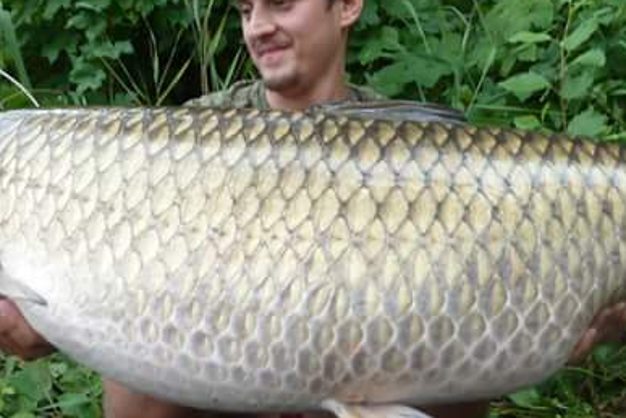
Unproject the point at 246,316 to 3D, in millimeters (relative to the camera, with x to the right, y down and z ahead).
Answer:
(-78, 127, 1177)

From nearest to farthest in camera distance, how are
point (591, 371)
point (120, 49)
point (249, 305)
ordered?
point (249, 305) → point (591, 371) → point (120, 49)

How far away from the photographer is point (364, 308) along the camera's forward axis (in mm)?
1175

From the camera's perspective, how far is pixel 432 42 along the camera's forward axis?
2.75m

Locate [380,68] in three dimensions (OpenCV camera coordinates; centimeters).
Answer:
(19, -40, 284)

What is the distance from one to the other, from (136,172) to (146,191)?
29mm

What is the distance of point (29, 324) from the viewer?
1351mm

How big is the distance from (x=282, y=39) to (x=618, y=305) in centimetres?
74

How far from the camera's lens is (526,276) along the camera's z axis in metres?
1.22

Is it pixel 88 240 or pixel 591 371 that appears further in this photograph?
pixel 591 371

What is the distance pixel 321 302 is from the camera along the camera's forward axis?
3.84 feet

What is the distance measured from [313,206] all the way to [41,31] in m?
1.95

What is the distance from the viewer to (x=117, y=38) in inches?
112

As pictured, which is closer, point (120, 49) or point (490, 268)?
point (490, 268)

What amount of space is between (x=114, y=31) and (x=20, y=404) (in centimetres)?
120

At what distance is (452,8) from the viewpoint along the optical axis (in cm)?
311

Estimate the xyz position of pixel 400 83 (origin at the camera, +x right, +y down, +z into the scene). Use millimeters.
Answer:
(223, -320, 2563)

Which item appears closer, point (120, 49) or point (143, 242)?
point (143, 242)

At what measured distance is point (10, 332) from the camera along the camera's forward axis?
139 cm

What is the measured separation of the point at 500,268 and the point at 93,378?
1130 mm

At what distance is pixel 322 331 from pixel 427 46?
65.3 inches

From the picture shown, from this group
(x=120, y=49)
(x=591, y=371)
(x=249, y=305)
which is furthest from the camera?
(x=120, y=49)

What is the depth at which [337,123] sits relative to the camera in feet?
4.10
